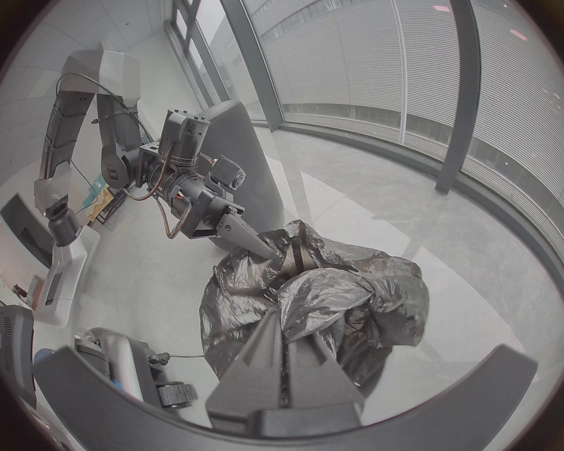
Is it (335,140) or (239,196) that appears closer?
(239,196)

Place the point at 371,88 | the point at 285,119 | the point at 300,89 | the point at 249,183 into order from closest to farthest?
the point at 249,183 < the point at 371,88 < the point at 300,89 < the point at 285,119

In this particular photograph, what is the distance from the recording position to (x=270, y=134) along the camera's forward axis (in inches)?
55.16

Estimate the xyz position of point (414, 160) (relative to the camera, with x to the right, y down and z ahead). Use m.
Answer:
(0.601, -0.292, 0.550)

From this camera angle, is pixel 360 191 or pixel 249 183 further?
pixel 360 191

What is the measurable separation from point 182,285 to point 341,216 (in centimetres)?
72.3

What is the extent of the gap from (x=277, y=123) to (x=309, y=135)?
458 mm

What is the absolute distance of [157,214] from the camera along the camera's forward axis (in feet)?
3.948

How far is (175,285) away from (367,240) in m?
0.809

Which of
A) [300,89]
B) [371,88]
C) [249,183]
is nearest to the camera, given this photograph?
[249,183]

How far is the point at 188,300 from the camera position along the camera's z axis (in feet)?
1.808

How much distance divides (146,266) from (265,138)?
1.405 metres

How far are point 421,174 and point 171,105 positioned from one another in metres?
5.461

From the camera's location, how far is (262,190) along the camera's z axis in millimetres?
377

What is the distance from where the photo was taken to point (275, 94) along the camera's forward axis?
3.719 ft

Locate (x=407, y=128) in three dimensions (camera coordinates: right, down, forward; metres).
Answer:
(0.580, -0.446, 0.531)

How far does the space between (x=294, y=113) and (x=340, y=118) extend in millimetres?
488

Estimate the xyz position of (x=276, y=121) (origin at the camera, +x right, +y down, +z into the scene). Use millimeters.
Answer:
(-50, -985, 1332)

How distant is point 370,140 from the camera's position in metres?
0.736

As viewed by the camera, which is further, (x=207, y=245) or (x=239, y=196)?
(x=207, y=245)

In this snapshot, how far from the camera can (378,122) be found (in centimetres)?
64.1

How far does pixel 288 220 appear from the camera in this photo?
64.3 centimetres

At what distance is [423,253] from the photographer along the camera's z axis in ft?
1.187
